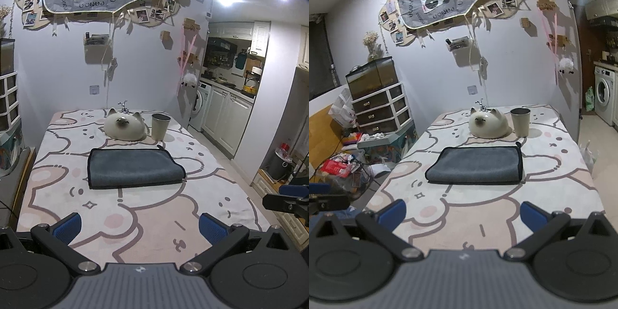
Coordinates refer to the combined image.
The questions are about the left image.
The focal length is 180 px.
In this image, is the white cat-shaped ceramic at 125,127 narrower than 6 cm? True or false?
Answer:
false
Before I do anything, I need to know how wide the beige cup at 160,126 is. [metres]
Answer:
A grasp on the beige cup at 160,126 requires a jaw opening of about 0.068 m.
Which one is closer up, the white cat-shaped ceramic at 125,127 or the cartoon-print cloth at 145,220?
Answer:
The white cat-shaped ceramic at 125,127 and the cartoon-print cloth at 145,220 differ in depth, and the closer of them is the cartoon-print cloth.
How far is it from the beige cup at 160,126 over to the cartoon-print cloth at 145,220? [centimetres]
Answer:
The distance from the beige cup at 160,126 to the cartoon-print cloth at 145,220 is 43.7 cm.
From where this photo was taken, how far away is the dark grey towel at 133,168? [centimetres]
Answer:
From the viewpoint of this photo, the dark grey towel at 133,168 is 56.3 cm away.
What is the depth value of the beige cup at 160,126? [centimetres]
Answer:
The camera sees the beige cup at 160,126 at a depth of 72.5 cm.
